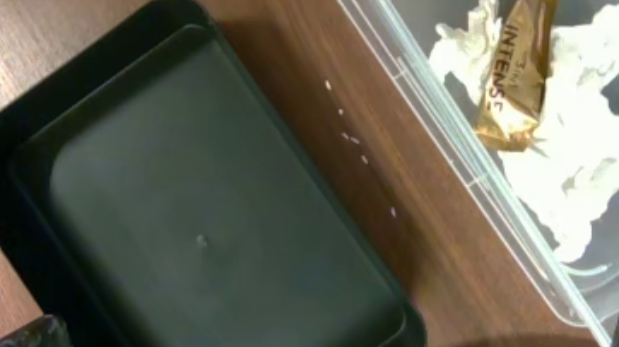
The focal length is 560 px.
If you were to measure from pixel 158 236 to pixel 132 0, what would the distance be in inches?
6.32

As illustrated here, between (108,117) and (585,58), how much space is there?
30.9cm

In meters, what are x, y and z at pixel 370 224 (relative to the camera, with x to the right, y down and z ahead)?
(0.041, 0.034, 0.369)

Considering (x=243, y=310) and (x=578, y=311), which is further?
(x=243, y=310)

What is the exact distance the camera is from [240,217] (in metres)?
0.375

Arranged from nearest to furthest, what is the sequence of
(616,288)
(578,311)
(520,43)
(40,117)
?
(578,311) < (520,43) < (616,288) < (40,117)

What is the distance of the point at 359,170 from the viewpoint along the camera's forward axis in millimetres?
368

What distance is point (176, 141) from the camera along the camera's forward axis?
1.237 ft

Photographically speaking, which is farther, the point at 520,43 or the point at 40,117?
the point at 40,117

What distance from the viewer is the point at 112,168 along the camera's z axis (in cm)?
38.3

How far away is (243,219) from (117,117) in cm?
11.0

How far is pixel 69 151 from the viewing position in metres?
0.385

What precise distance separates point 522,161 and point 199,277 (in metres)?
0.223

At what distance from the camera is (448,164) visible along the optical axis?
36.2 centimetres

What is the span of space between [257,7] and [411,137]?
5.31 inches

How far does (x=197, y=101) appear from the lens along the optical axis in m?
0.375

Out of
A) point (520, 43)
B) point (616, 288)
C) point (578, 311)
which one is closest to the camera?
point (578, 311)

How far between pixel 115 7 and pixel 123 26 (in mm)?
47

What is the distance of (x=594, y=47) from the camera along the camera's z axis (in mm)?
324

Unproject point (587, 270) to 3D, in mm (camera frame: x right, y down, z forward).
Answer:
(181, 64, 352)

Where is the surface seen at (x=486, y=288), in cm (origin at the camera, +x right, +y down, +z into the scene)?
(11.7, 7.5, 36.2)

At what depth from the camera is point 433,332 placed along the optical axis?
36.7 centimetres

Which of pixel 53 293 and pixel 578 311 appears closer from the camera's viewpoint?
pixel 578 311
